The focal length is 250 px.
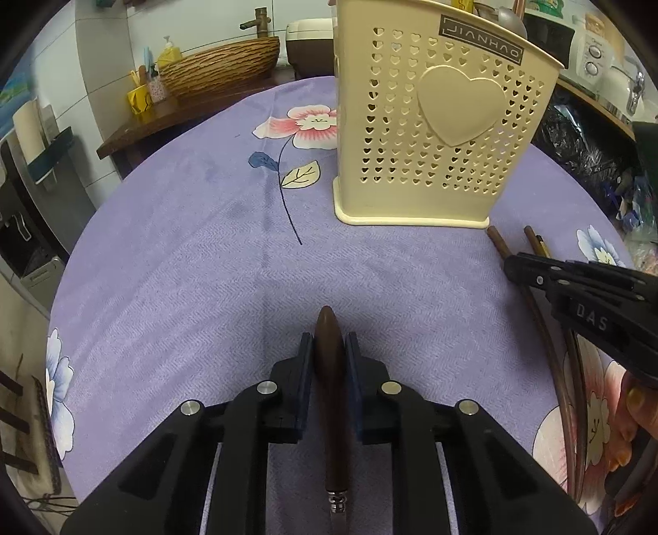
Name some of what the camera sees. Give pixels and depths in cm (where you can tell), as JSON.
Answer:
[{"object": "wicker basket", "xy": [218, 70]}, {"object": "cream perforated utensil holder", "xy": [436, 136], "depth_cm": 12.0}, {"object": "purple flowered tablecloth", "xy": [185, 268], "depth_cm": 15.5}, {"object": "spoon", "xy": [331, 395], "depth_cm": 10.7}]

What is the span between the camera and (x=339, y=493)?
0.271ft

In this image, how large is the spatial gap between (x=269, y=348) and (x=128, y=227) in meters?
0.19

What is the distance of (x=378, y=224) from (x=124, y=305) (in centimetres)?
19.6

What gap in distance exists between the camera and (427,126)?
0.376 ft

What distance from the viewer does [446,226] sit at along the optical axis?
181mm

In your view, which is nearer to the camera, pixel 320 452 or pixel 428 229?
pixel 320 452

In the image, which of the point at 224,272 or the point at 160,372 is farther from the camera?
the point at 224,272

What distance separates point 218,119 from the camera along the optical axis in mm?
318

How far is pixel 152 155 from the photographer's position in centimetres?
27.1

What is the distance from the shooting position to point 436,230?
0.584ft

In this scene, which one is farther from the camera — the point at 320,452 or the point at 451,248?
the point at 451,248

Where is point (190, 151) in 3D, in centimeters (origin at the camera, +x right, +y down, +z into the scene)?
(-17.9, -16.1, 26.0)

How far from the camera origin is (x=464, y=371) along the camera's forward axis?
0.12 m

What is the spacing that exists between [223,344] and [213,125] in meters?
0.34

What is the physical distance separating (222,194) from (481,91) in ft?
0.69

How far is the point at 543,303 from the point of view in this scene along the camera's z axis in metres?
0.14

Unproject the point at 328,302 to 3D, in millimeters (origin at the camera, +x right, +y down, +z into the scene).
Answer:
(-1, 15, 143)
